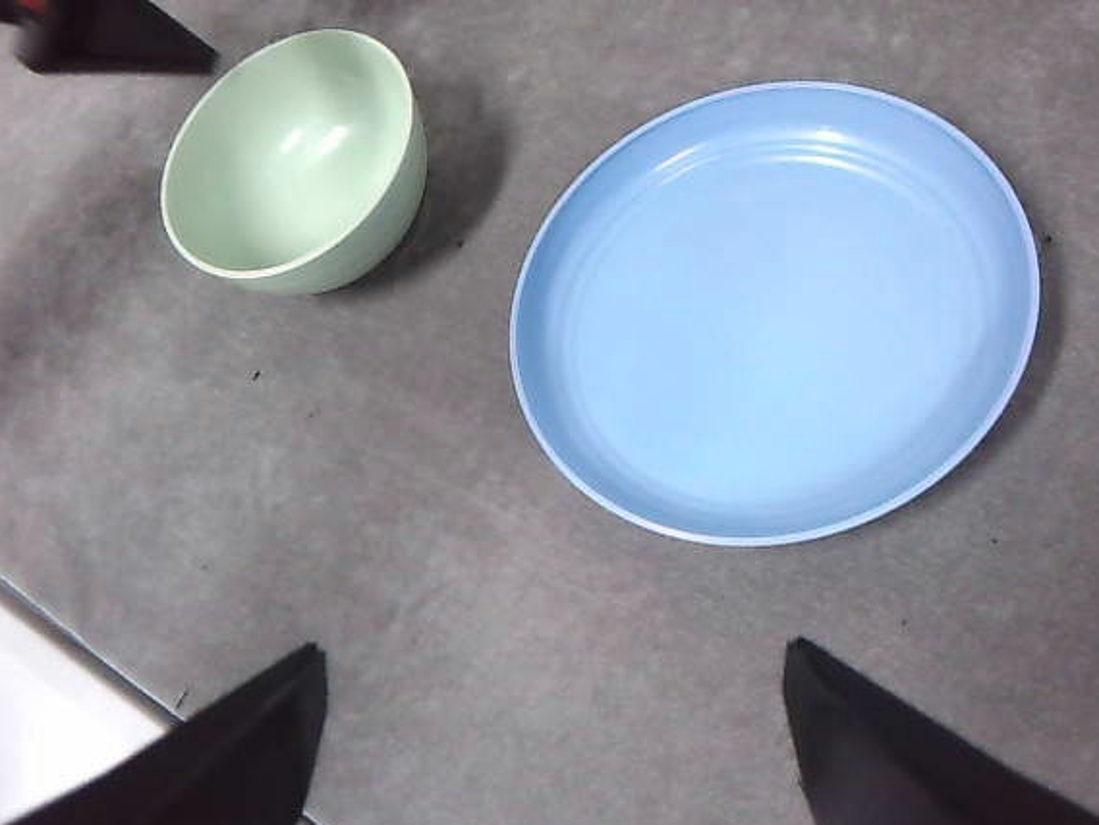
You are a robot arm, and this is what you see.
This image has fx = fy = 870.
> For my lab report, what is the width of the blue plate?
19.6 cm
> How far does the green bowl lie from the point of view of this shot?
46.1 cm
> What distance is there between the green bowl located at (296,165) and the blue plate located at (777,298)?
26.5 cm
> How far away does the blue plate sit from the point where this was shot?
35.9 cm
